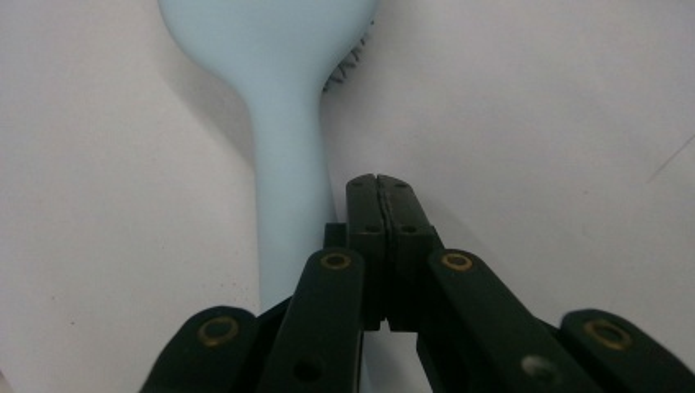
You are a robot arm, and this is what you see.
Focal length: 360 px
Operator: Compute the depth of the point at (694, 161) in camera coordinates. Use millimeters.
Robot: 119
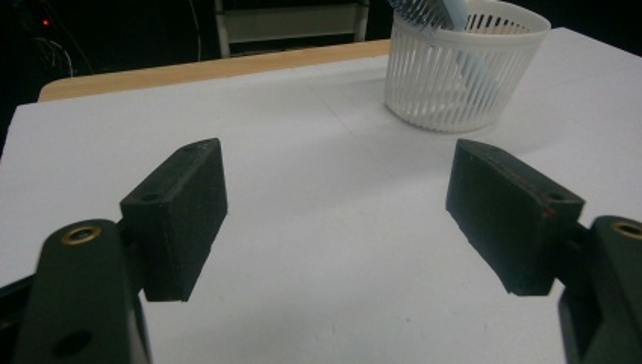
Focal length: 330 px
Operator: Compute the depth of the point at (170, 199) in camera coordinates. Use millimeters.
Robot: 74
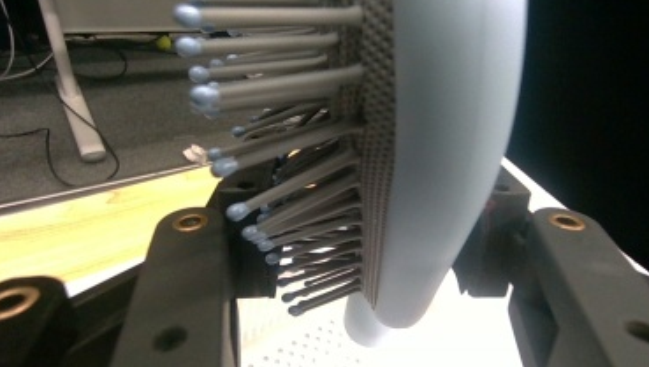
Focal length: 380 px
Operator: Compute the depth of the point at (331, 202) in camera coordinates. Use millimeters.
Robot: 79
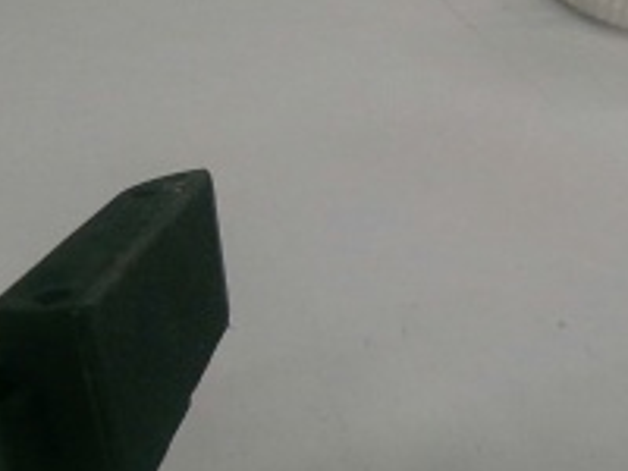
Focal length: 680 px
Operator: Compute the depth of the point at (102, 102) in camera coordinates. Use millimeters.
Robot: 255
